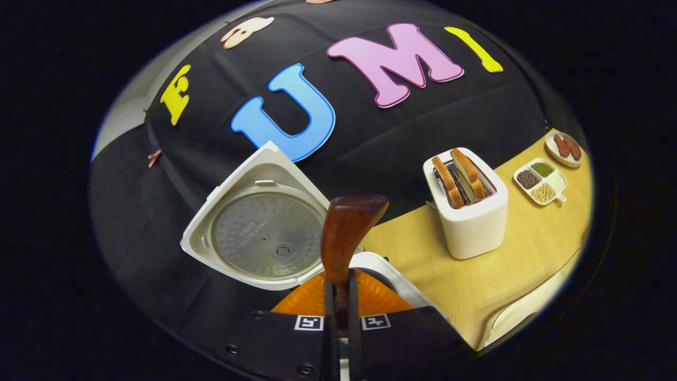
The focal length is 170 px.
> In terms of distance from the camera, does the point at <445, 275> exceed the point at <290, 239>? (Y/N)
Y
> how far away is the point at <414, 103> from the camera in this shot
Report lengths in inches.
About 15.3 inches
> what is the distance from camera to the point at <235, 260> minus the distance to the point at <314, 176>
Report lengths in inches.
About -13.3 inches
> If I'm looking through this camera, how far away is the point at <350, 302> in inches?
About 3.3 inches
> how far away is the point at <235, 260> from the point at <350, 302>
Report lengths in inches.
About 8.2 inches
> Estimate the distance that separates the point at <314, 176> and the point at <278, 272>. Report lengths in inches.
About 14.5 inches
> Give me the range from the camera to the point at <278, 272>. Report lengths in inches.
About 9.7 inches
